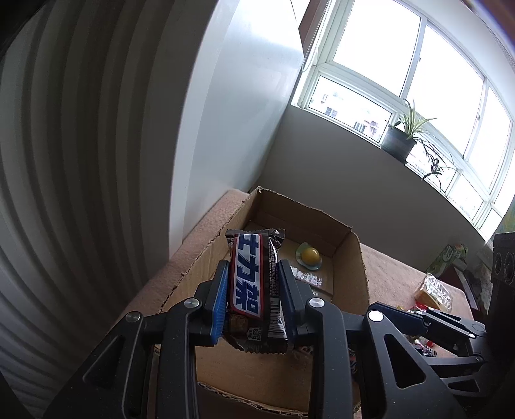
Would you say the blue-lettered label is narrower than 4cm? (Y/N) Y
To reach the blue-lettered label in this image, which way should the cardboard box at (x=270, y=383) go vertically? up
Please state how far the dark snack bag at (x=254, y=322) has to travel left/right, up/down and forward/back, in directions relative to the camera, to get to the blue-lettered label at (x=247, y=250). 0.4cm to the left, 3.2cm up, 2.9cm forward
